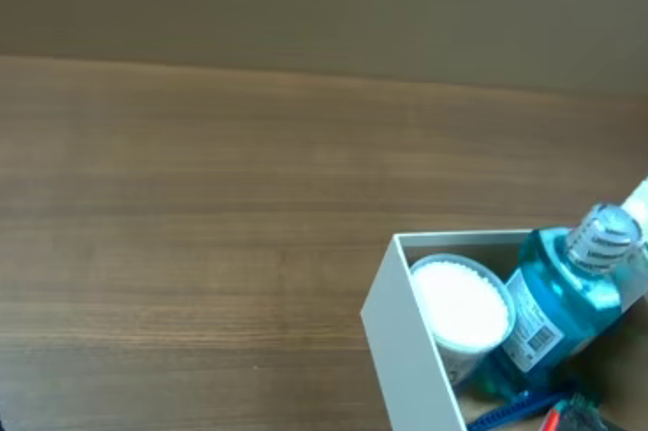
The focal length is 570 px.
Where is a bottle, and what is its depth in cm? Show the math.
Location: (562, 285)
Endpoints: (507, 283), (611, 321)
Size in the image = √((611 − 507)² + (321 − 283)²) = 111 px
True size ≈ 7.1 cm
Distance = focal length × true size / size in the image = 570 × 7.1 / 111 = 36.5 cm
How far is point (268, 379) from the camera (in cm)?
43.2
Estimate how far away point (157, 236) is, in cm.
50.9
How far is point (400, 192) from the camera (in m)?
0.583
